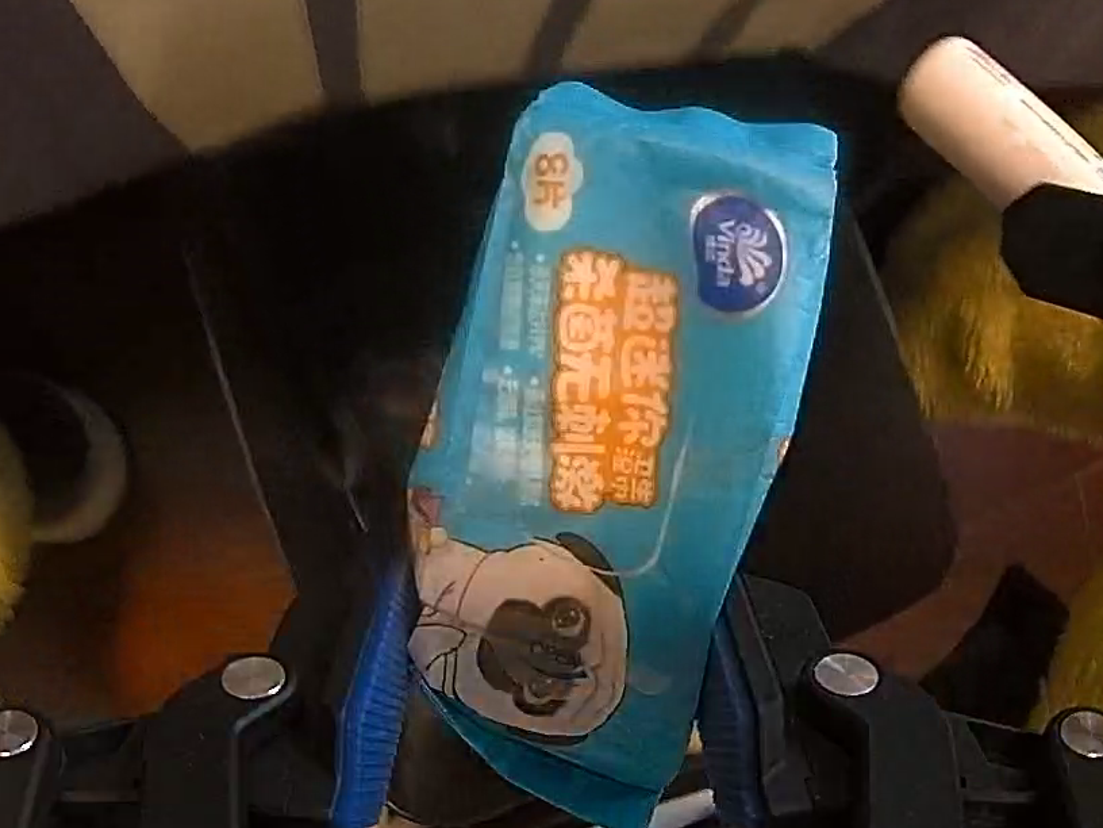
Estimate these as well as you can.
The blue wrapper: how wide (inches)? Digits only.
1.5
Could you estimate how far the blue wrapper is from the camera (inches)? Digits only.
3.6
